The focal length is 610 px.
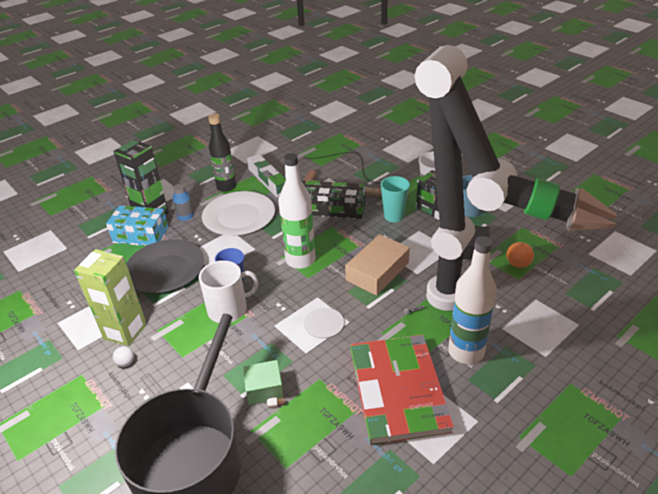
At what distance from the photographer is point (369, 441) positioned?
1.138m

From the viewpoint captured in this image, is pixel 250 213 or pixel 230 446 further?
pixel 250 213

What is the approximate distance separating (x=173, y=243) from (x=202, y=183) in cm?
30.6

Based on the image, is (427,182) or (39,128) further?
(39,128)

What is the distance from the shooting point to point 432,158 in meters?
1.757

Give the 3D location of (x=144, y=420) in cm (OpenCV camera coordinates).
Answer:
(-33.6, 31.5, 110.5)

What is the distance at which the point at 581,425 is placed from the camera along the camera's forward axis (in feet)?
3.766

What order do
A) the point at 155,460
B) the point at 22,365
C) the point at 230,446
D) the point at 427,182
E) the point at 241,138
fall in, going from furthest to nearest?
the point at 241,138 → the point at 427,182 → the point at 22,365 → the point at 155,460 → the point at 230,446

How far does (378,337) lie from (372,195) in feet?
1.717

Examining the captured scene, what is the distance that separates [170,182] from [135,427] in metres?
0.924

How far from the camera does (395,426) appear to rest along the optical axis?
1.137 m

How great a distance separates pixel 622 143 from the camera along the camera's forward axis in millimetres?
1905

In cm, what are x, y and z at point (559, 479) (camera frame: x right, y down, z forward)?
(40.5, 40.8, 106.7)

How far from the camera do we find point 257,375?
1211 millimetres

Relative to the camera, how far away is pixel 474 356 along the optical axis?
4.114 ft

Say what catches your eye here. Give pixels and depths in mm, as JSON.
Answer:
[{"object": "cup", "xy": [394, 198], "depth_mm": 1585}, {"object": "mug", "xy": [227, 295], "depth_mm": 1335}, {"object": "box", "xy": [377, 264], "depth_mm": 1443}]

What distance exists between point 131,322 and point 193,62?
4.970 feet

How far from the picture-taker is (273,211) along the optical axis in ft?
5.518
